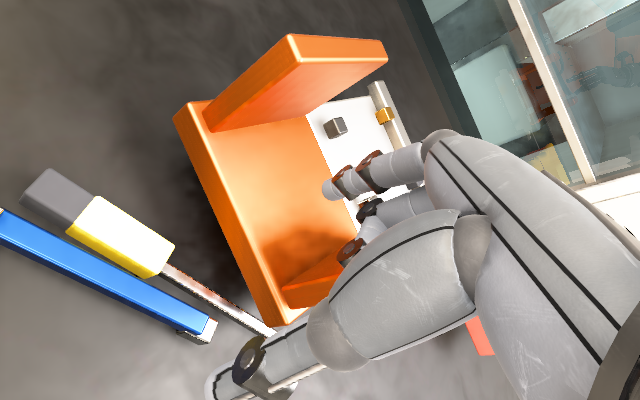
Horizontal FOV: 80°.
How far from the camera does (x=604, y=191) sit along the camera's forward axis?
0.582m

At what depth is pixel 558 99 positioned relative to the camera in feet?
1.969

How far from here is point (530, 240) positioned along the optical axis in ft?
0.220

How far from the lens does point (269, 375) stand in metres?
0.103

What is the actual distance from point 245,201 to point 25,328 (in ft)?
0.441

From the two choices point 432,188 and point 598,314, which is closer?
point 598,314

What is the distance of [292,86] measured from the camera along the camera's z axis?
0.225 meters

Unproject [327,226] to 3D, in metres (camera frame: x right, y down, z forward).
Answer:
(0.006, 0.021, 0.305)

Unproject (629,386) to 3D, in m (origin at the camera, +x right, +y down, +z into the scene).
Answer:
(0.034, 0.020, 0.042)

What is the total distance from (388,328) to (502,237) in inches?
1.18

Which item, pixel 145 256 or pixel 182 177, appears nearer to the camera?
pixel 145 256

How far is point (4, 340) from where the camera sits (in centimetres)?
19.2

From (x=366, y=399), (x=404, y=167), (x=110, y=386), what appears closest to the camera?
(x=404, y=167)

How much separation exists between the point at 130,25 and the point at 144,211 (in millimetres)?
150

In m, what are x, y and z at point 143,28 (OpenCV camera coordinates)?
(-0.140, -0.136, 0.304)

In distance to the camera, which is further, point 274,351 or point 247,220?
point 247,220

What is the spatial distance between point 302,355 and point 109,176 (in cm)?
21.1

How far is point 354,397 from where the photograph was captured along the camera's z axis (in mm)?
345

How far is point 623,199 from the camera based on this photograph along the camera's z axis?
52.39 inches

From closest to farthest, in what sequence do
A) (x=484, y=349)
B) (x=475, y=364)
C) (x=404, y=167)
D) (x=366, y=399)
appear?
(x=404, y=167) → (x=366, y=399) → (x=484, y=349) → (x=475, y=364)

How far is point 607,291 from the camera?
0.183ft

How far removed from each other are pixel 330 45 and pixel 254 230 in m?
0.123

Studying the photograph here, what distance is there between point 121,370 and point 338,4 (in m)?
0.517
